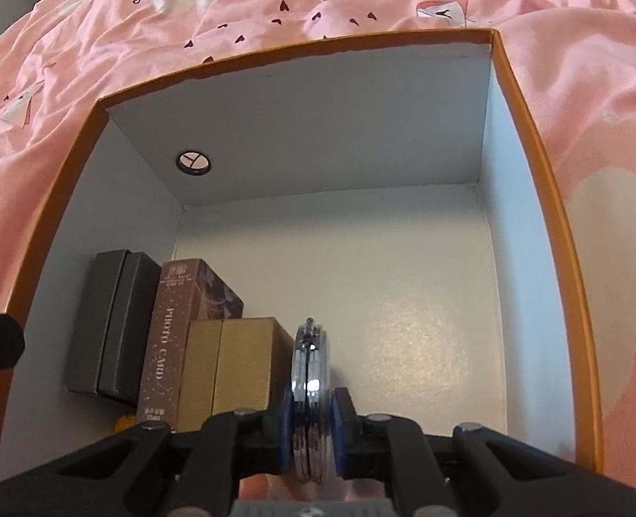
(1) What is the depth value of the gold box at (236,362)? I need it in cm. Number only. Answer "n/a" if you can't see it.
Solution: 17.7
